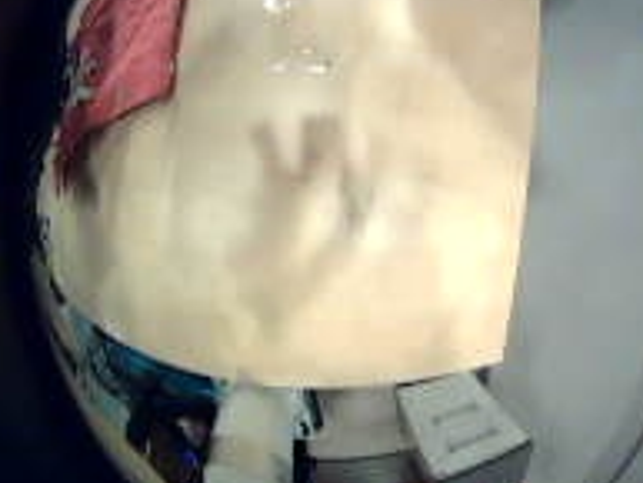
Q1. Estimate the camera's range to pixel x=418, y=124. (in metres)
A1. Roughly 0.232 metres.

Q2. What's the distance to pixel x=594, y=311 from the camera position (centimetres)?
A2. About 40.7 centimetres from the camera.

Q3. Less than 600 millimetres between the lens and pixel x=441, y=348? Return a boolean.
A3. True

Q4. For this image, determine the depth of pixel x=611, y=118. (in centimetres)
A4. Approximately 27.7 centimetres.

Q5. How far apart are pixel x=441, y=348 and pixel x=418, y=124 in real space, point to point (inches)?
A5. About 10.8 inches, straight-line.

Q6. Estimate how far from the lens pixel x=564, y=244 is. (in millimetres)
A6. The camera is 510 millimetres from pixel x=564, y=244.

